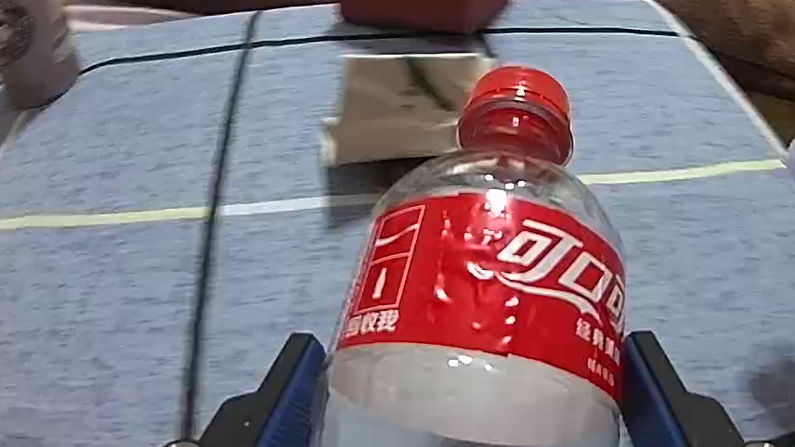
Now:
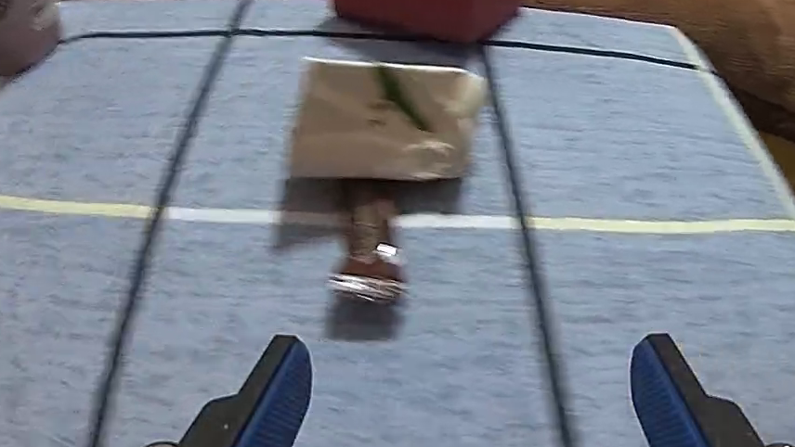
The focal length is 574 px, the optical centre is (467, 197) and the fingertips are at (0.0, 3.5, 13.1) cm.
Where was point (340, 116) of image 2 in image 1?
[376, 104]
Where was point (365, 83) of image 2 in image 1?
[395, 72]
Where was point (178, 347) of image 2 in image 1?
[255, 324]
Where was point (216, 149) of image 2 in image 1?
[257, 150]
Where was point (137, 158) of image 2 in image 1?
[184, 166]
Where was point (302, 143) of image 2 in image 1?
[343, 132]
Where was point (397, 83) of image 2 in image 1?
[422, 70]
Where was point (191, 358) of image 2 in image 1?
[269, 331]
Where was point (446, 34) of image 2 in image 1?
[447, 27]
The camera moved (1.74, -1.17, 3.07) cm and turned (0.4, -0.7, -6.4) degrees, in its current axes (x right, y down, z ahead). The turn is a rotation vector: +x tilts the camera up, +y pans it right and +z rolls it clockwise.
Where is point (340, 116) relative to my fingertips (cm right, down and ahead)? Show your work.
Same point in image 1: (376, 104)
Lens distortion: small
With the camera's turn undone = (376, 104) rotated by (-0.4, 0.7, 6.4) degrees = (394, 99)
Parallax in x = 394 − 340 = 54 px
Pixels from centre = 394 − 467 = -73 px
Depth = (focal length × move right − pixels from centre × move ahead) ÷ parallax = (574 × 1.74 − (-73) × 3.07) ÷ 54 = (998.76 − (-224.11)) ÷ 54 = 1222.87 ÷ 54 = 22.6 cm
Right of the camera = (x − centre x) × depth ÷ focal length = (340 − 467) × 22.6 ÷ 574 = -5.0 cm
Down from the camera = (y − centre y) × depth ÷ focal length = (116 − 197) × 22.6 ÷ 574 = -3.2 cm
From the fingertips = (right, down, depth) − fingertips = (-5.0, -3.2, 22.6) − (0.0, 3.5, 13.1) = (-5.0, -6.7, 9.5) cm
Between the fingers? no
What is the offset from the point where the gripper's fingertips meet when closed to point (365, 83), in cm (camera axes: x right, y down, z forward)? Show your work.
Same point in image 1: (395, 72)
Lens distortion: small
With the camera's turn undone = (395, 72) rotated by (-0.4, 0.7, 6.4) degrees = (416, 70)
Parallax in x = 416 − 365 = 51 px
Pixels from centre = 416 − 467 = -51 px
Depth = (focal length × move right − pixels from centre × move ahead) ÷ parallax = (574 × 1.74 − (-51) × 3.07) ÷ 51 = (998.76 − (-156.57)) ÷ 51 = 1155.33 ÷ 51 = 22.7 cm
Right of the camera ≈ -4.2 cm
Down from the camera ≈ -4.7 cm
From the fingertips = (right, down, depth) − fingertips = (-4.2, -4.7, 22.7) − (0.0, 3.5, 13.1) = (-4.2, -8.2, 9.6) cm
Between the fingers? no
